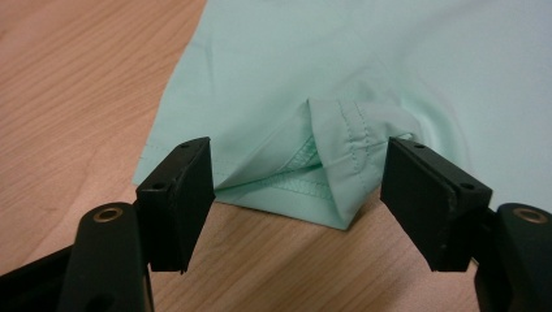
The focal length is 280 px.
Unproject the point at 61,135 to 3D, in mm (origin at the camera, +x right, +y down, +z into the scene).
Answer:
(-100, -9, 131)

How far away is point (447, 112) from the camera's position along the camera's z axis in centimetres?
12.7

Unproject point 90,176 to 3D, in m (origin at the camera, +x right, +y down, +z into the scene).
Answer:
(-0.082, 0.009, 0.124)

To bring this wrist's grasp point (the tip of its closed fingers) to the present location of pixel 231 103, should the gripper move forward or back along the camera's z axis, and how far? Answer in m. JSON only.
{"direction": "forward", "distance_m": 0.020}

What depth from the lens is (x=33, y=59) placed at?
146mm

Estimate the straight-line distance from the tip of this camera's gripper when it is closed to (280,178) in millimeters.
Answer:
10

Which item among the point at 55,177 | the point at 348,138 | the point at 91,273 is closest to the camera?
the point at 91,273

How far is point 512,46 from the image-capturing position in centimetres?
13.7

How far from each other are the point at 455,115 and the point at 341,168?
0.069m

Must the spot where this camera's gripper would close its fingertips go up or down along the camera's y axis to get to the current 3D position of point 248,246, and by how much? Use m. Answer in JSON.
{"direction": "down", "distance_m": 0.030}

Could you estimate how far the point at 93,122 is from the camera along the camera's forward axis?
13.3 centimetres

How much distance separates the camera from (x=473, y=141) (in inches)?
4.82

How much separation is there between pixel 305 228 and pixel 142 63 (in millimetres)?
114

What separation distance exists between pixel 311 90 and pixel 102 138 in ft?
0.327

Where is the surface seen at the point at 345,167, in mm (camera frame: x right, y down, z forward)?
(25, 4, 98)

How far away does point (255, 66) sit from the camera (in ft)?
0.455

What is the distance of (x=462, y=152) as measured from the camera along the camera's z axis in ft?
0.396

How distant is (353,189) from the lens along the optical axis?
95 mm

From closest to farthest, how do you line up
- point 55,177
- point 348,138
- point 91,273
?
point 91,273 < point 348,138 < point 55,177

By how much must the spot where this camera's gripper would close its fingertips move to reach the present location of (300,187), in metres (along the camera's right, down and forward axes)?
(0.000, 0.007, 0.003)

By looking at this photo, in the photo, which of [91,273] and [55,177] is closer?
[91,273]

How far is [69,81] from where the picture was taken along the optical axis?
0.141 metres

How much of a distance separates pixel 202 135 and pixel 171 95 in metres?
0.029

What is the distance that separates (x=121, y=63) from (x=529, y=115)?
19.5cm

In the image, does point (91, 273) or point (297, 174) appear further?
point (297, 174)

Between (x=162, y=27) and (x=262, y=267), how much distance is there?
13.1cm

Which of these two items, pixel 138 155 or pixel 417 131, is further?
pixel 138 155
